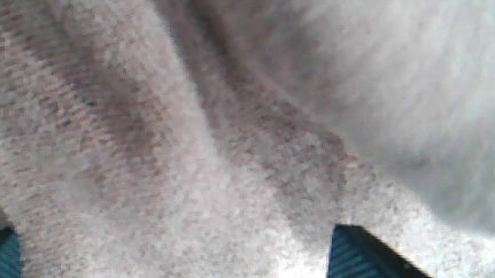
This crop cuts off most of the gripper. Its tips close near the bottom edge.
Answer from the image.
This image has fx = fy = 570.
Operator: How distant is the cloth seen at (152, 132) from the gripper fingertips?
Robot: 0.031 m
